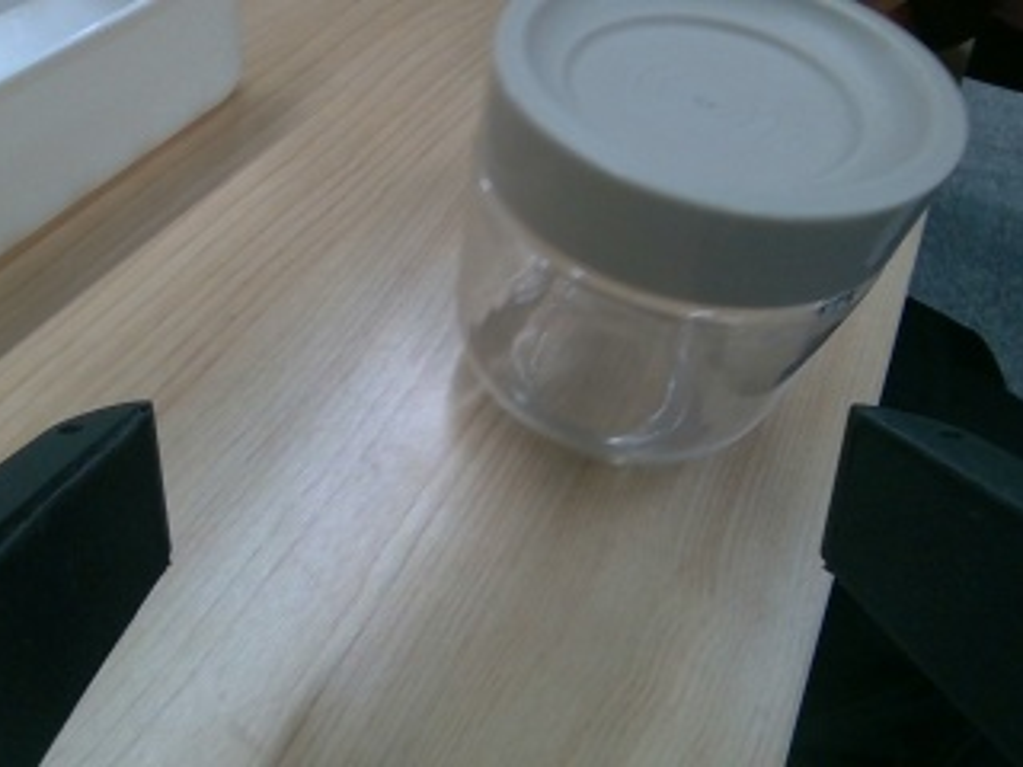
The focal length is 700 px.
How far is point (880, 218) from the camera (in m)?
0.10
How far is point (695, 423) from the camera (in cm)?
15.6
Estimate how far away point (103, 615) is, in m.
0.07
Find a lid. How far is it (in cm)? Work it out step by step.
Position in the image: (724, 135)
Edges: (484, 153), (960, 153)
Size in the image = 960 - 484 = 476 px
Real size ≈ 7.6 cm
Distance = focal length × real size / size in the image = 700 × 7.6 / 476 = 11.2 cm
